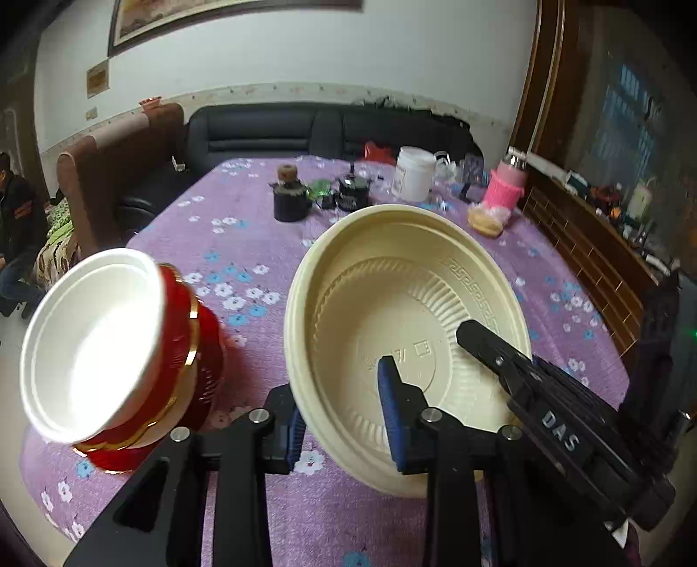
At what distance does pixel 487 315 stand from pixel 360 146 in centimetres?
144.4

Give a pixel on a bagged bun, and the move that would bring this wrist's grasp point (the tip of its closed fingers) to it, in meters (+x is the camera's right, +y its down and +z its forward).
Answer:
[486,220], offset (0.291, -0.187, 0.361)

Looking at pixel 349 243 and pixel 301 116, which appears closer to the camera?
pixel 349 243

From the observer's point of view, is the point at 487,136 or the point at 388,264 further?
the point at 487,136

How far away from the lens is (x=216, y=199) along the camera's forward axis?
1.562 feet

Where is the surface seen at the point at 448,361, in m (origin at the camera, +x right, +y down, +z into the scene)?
(0.064, 0.043, 0.158)

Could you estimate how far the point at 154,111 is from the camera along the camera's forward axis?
0.992 m

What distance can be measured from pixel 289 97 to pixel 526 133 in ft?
4.991

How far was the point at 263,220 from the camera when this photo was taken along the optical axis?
43.8 cm

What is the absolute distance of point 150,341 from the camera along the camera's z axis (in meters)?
0.113

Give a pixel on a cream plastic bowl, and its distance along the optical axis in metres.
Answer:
(405,305), 0.163 metres

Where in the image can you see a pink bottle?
(505, 183)

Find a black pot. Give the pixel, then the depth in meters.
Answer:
(290,199), 0.411 meters

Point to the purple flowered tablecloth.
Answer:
[244, 244]

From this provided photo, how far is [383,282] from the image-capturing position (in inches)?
6.17

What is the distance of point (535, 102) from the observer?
1.005m

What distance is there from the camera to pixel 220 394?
0.219m

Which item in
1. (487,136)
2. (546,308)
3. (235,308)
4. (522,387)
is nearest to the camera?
(522,387)

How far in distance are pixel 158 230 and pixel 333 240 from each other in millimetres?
428

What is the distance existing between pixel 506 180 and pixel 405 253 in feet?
1.642

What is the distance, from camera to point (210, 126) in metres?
1.205

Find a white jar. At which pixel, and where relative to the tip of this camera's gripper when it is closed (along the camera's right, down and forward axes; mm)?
(413, 173), offset (137, -284, 374)

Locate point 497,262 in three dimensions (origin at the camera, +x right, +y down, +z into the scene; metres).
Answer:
(0.269, -0.056, 0.425)
